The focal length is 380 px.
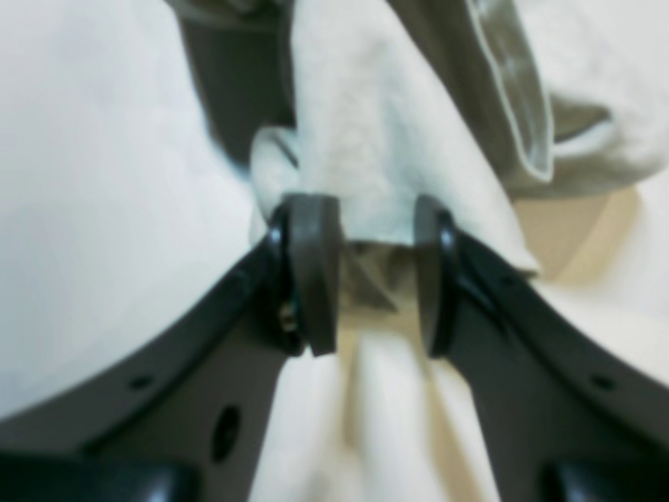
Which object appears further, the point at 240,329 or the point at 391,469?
the point at 391,469

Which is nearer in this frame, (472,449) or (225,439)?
(225,439)

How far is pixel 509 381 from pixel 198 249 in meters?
0.136

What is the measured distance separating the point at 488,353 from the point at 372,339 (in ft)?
0.294

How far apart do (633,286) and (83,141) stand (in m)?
0.254

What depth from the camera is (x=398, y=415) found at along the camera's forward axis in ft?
0.513

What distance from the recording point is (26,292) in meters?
0.164

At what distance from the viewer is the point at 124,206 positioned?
0.170 meters

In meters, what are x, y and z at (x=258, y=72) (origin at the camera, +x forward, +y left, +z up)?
(0.179, 0.034, 0.082)

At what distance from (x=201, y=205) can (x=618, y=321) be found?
19.5 cm

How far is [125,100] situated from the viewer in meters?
0.176

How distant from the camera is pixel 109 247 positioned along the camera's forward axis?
0.167 meters

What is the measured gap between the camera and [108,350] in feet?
0.526

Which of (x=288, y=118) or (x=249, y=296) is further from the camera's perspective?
(x=288, y=118)

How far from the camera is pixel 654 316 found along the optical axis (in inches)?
6.45

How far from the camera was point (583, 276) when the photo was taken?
167 millimetres

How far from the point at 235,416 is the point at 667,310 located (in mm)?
198

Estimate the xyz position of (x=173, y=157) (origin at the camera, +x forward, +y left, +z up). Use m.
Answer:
(0.173, 0.069, 0.040)

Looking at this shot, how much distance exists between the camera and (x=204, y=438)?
64mm

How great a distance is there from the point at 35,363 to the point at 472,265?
170 mm

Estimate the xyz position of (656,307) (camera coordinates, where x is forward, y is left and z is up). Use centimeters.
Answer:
(16.5, -15.2, -2.7)
